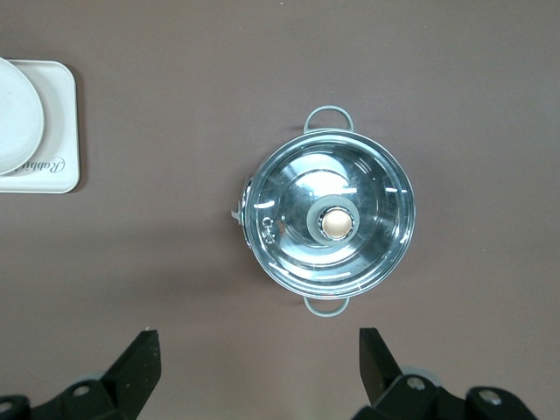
[request] What's the camera's distance to the spot at pixel (370, 20), in inches? Just the number.
[reply] 23
[request] what is distance of the spot at pixel (246, 292) to the camera
Measure in inches. Just the number.
[reply] 25
[request] How far is the spot at pixel (97, 402) from me, looking through this camera, in inches? Just the number.
[reply] 4
[request] camera to the spot at pixel (138, 255) distance pls
Measure in inches. Just the number.
[reply] 24
